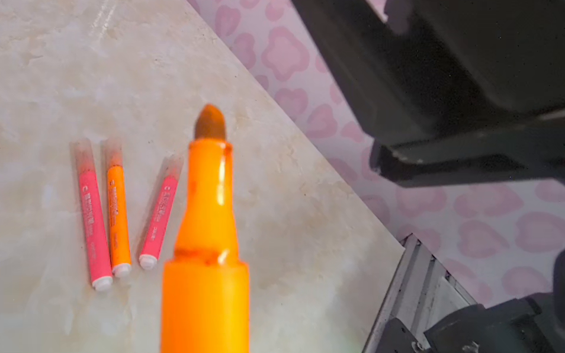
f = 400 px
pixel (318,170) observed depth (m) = 0.631
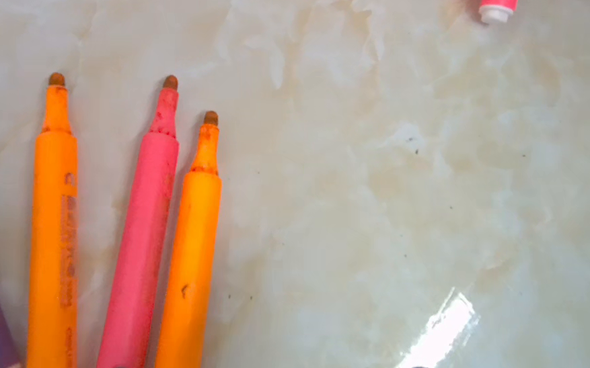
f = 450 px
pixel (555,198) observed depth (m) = 0.212
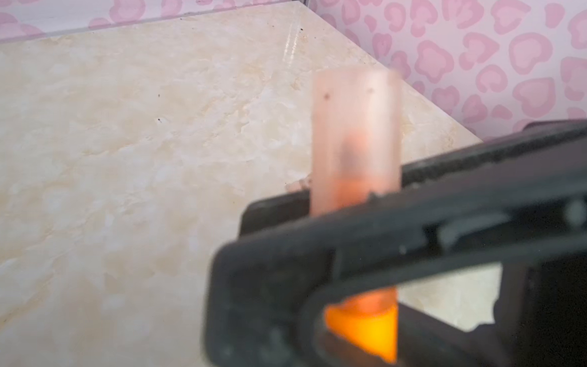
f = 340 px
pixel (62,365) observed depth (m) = 0.302
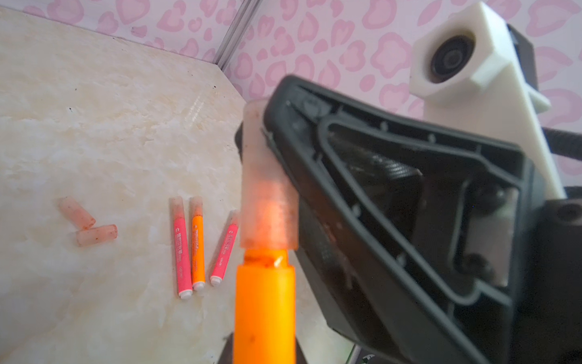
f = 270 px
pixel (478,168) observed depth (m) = 0.088
